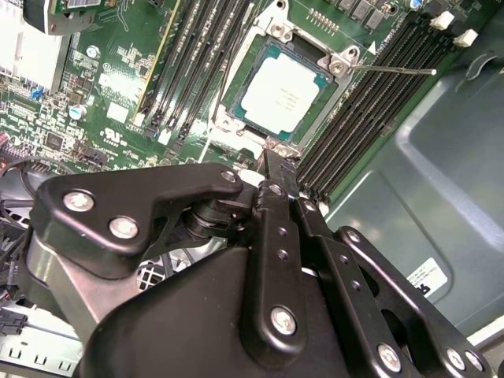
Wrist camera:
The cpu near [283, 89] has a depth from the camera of 208 mm.
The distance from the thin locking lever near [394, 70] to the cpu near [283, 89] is 70 mm.
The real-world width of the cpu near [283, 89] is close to 43 mm.
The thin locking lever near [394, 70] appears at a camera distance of 163 mm.
